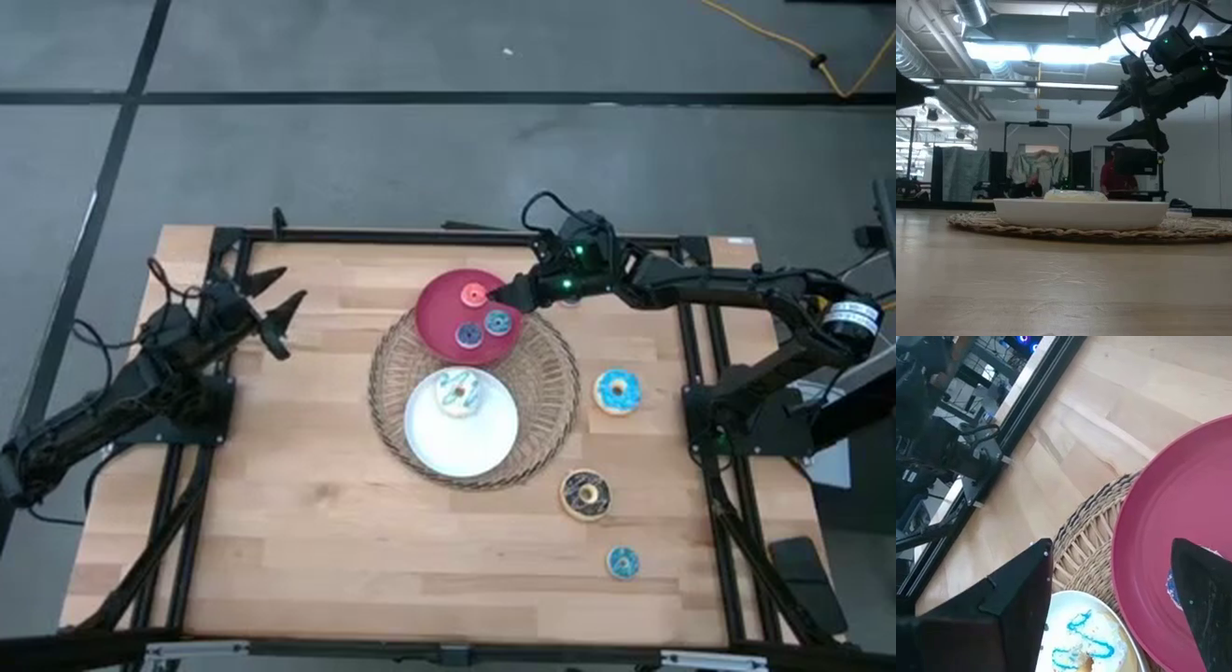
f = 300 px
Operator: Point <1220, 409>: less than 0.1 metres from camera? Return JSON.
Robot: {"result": false}
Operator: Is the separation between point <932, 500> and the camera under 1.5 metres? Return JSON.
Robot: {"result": false}
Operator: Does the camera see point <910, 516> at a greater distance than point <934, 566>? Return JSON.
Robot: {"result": true}
